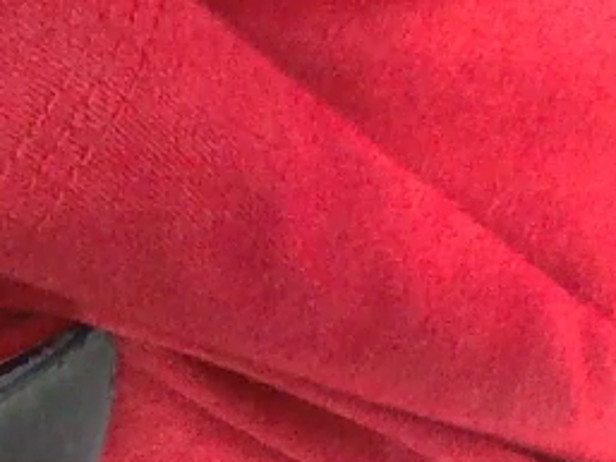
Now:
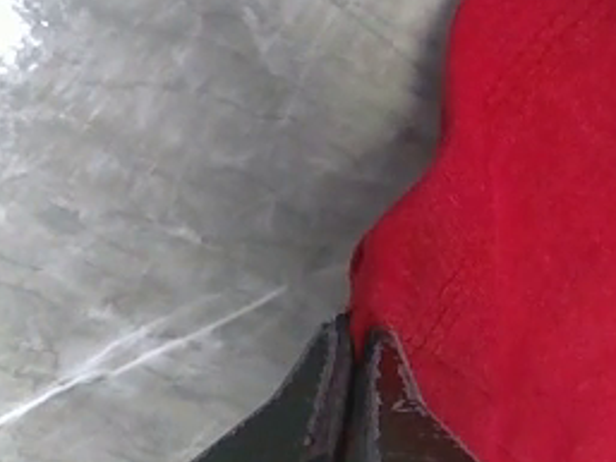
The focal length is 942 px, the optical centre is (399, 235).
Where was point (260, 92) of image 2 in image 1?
out of view
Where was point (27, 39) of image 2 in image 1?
out of view
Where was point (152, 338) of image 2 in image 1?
out of view
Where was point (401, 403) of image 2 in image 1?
on the gripper
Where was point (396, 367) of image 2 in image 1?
on the gripper
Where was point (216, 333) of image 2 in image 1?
out of view
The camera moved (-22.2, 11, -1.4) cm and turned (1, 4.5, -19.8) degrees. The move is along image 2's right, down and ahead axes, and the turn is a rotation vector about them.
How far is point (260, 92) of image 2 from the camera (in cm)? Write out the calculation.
In image 1: out of view, so can't triangulate
Depth by eye ≈ 15.6 cm
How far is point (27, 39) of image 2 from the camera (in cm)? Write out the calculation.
In image 1: out of view, so can't triangulate
Depth by eye ≈ 14.4 cm
